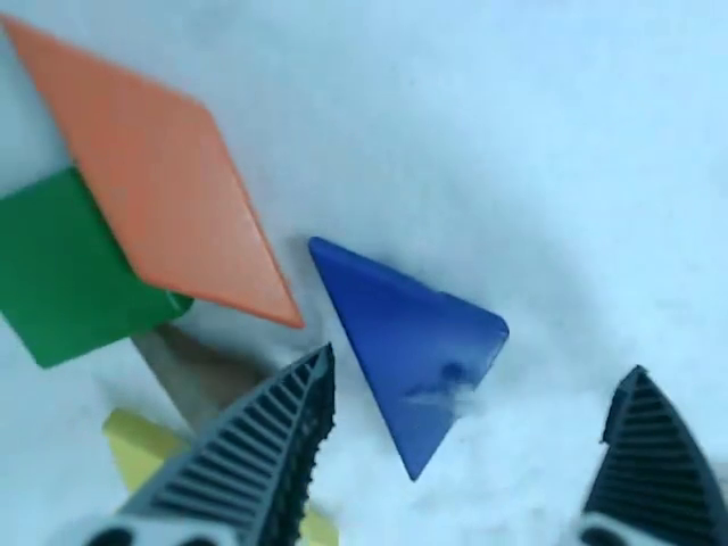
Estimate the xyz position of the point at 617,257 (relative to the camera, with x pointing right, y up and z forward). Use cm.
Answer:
(5.6, 0.4, 11.4)

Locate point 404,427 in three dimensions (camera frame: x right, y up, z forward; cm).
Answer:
(0.9, -3.6, 12.0)

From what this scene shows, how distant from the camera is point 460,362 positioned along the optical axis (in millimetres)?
116

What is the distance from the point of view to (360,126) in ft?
0.333

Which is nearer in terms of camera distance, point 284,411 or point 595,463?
point 284,411

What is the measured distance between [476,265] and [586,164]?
3.0 centimetres

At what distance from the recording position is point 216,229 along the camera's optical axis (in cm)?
9.8

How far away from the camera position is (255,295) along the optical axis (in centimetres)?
10.3

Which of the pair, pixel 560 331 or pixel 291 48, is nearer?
pixel 291 48

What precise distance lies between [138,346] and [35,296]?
23 millimetres

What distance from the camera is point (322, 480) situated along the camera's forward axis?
5.35 inches

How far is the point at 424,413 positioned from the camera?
4.71 inches

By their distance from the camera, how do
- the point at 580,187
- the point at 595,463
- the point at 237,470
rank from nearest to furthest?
the point at 237,470, the point at 580,187, the point at 595,463

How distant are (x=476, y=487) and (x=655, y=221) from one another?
0.265 ft

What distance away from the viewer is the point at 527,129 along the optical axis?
0.337 feet

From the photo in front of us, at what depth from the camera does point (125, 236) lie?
0.302 ft

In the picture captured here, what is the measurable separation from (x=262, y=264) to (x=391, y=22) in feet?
0.170

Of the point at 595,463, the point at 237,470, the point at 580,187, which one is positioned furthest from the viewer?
the point at 595,463

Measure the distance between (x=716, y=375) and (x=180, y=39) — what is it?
0.466 ft

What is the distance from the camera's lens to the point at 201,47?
0.096 m

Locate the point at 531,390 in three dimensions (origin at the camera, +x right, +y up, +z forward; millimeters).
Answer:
(41, -29, 127)

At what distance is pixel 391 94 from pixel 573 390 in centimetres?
8.3

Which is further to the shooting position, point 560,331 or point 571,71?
point 560,331
